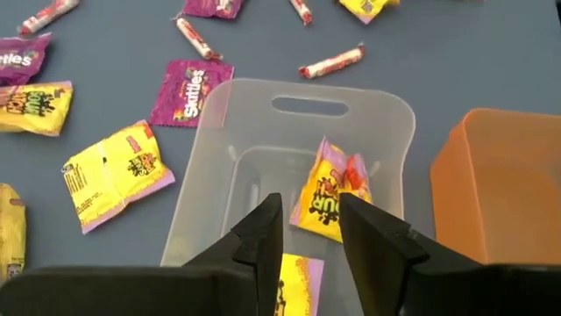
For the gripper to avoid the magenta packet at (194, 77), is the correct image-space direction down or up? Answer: Down
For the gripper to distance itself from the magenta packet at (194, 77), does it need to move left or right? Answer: Right
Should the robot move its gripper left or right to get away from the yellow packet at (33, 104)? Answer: Right
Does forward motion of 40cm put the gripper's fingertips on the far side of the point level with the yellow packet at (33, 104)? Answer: Yes
